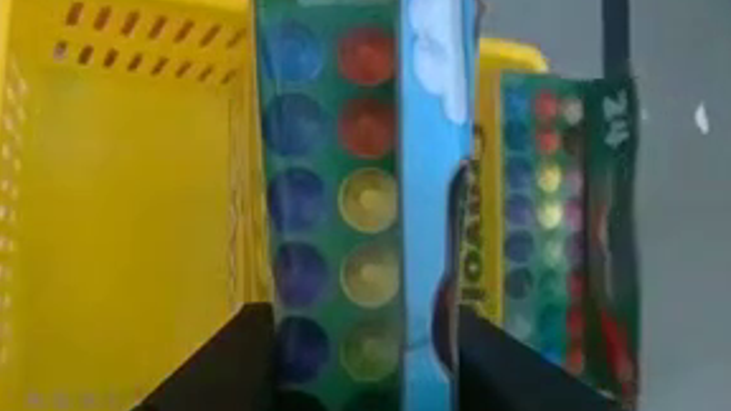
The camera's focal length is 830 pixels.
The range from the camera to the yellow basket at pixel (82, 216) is 23.1 cm.
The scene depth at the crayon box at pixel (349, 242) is 9.3 cm.
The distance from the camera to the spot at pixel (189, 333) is 24.5 cm.
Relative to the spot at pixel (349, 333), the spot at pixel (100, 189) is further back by 14.2 cm.
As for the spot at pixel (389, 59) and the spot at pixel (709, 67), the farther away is the spot at pixel (709, 67).
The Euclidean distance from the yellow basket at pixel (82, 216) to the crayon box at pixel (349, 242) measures 15.9 cm.
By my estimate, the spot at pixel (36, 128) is 22.4 cm from the camera.
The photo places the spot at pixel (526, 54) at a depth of 24.1 cm.
